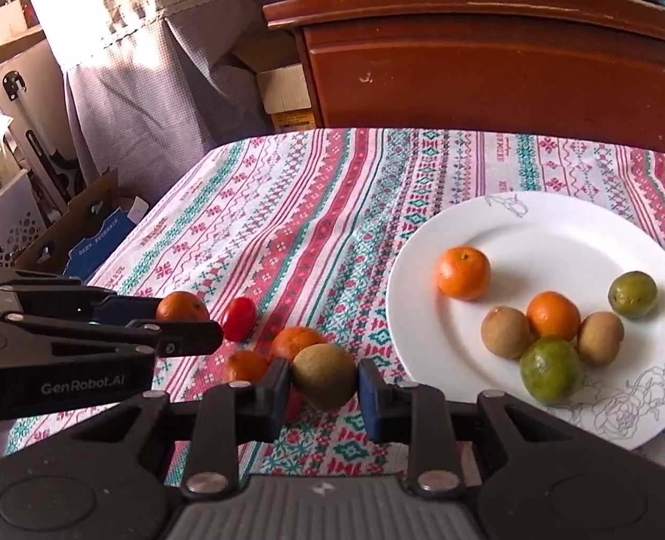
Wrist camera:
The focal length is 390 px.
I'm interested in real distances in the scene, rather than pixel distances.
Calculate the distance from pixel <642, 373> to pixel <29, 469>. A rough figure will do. The real-world distance between pixel <642, 373> and pixel <29, 469> is approximately 25 centimeters.
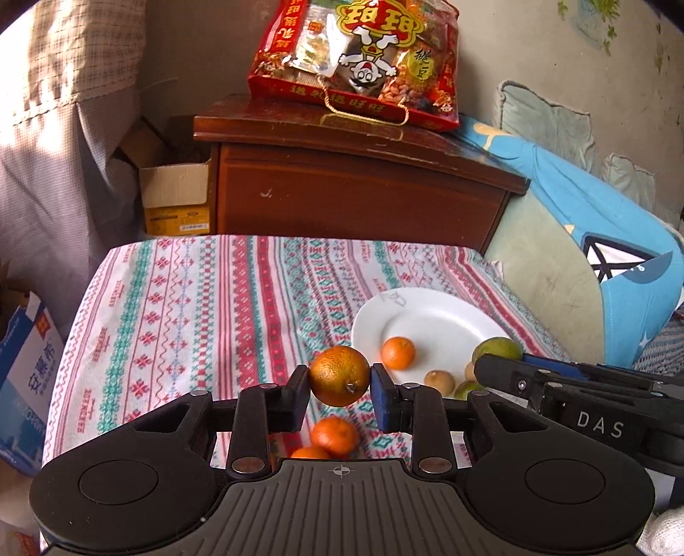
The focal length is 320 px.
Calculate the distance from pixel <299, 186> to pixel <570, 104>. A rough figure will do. The real-world distance between pixel <299, 186> and pixel <570, 104> is approximately 100 centimeters.
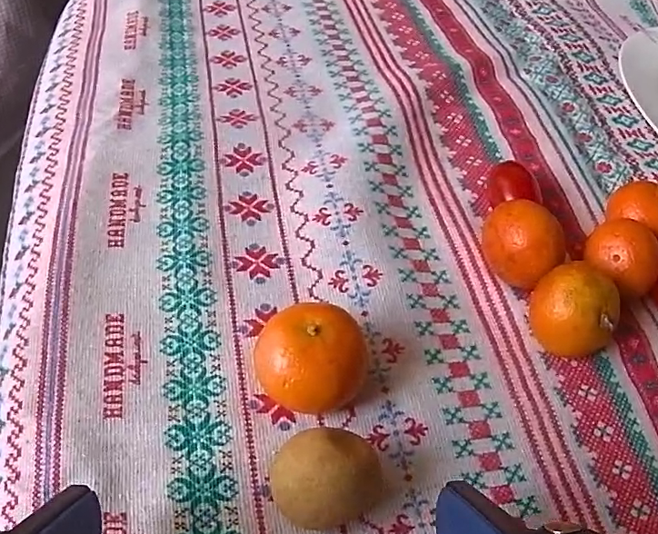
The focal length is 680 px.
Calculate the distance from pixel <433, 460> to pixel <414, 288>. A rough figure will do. The real-world distance between pixel <433, 460> and pixel <414, 288> is approximately 7 centimeters.
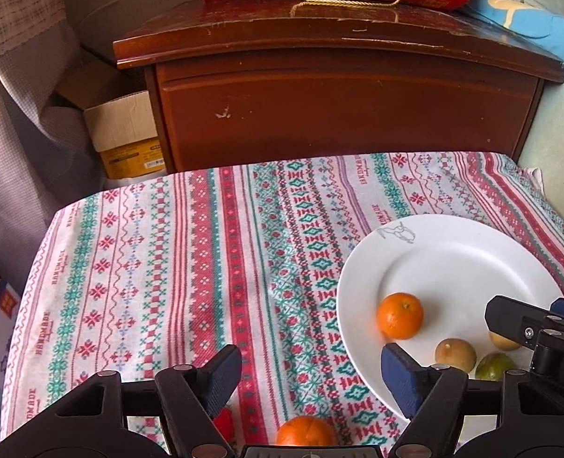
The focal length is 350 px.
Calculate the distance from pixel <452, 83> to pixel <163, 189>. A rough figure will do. The real-world distance between pixel <452, 83> and pixel <163, 189> is approximately 32 centimeters.
